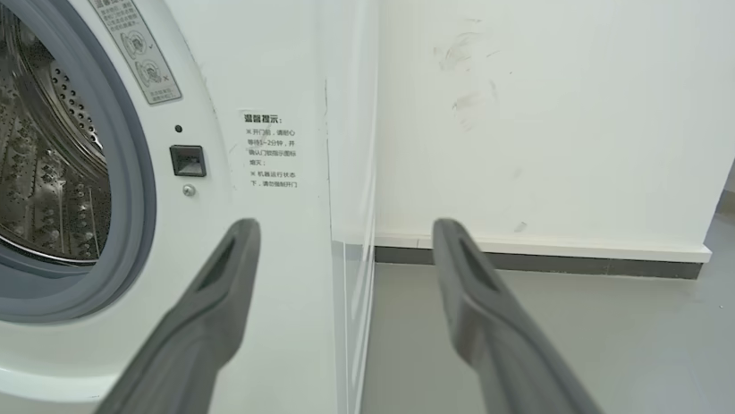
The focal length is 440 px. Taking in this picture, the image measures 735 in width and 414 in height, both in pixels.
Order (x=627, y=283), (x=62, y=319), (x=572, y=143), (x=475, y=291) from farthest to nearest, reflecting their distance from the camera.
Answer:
(x=627, y=283), (x=572, y=143), (x=62, y=319), (x=475, y=291)

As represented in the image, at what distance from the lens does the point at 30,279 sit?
42.1cm

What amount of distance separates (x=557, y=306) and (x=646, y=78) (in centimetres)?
45.3

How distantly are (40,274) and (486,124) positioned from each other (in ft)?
2.464

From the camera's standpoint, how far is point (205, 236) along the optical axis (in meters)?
0.324

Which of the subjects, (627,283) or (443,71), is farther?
(627,283)

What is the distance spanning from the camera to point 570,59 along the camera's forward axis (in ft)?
2.638

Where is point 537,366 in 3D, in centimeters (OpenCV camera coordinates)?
(2.8, 2.6, 7.5)

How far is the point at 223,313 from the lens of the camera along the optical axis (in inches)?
3.26

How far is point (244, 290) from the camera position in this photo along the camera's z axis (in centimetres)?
9.3

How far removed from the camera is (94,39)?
0.265 meters

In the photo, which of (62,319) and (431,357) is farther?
(431,357)

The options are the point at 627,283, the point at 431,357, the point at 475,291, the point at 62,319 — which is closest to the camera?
the point at 475,291

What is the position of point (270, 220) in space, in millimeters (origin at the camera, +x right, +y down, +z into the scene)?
(-64, 8, 289)

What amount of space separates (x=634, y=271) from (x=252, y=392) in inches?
35.43

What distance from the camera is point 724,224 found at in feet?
3.808

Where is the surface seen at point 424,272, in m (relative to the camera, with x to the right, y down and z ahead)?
(0.125, 0.145, 1.000)

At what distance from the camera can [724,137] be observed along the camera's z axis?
0.840 metres

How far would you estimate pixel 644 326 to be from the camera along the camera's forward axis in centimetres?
85.2

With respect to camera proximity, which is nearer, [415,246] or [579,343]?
[579,343]

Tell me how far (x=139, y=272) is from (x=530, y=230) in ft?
2.648

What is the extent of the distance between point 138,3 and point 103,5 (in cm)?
2.4

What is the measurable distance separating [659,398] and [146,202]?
797 millimetres
